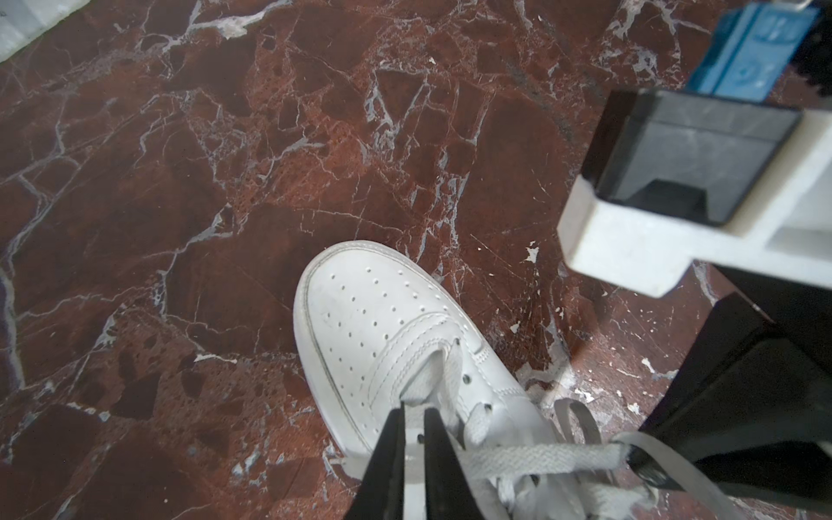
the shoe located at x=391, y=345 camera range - 5.2 in.
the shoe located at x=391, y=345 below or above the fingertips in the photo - Above.
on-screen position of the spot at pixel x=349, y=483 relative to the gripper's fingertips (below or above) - Below.
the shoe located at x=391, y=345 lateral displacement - Left: 0.4 in.
